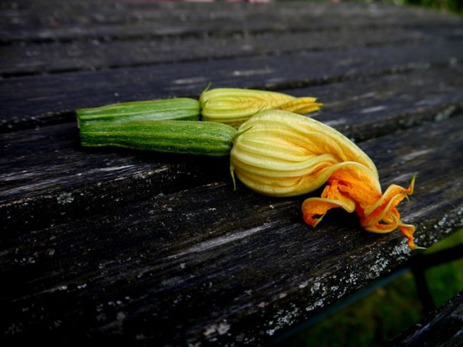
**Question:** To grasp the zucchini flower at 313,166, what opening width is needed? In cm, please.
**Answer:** about 5.9 cm

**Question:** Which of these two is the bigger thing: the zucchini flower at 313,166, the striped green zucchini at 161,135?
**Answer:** the zucchini flower

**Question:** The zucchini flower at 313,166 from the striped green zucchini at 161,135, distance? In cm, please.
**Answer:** about 10.3 cm

